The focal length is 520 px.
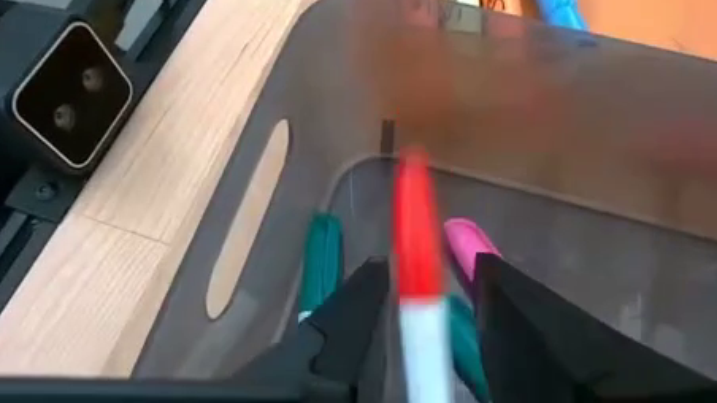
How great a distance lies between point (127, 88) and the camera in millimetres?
208

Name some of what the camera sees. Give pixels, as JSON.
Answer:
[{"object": "red-capped marker", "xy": [417, 360]}]

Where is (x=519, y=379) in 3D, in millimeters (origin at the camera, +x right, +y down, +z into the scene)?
(25, 28, 79)

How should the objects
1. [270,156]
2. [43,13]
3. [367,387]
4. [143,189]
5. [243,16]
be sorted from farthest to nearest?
[243,16]
[143,189]
[43,13]
[270,156]
[367,387]

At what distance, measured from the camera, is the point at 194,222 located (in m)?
0.20

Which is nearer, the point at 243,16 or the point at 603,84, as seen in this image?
the point at 603,84

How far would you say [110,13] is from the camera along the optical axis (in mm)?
202

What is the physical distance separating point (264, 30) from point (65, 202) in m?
0.11

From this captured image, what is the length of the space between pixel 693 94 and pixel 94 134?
20.4 cm

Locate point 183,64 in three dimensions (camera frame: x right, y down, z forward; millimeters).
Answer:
(-78, -61, 229)

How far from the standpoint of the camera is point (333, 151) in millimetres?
187

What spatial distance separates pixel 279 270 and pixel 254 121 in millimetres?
54

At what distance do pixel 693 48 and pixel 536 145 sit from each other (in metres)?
0.12

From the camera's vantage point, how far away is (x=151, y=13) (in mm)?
239

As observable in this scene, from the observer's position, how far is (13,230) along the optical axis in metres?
0.20

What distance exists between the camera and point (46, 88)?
17.3 cm

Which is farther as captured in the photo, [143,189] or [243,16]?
[243,16]

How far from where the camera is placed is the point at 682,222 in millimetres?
188
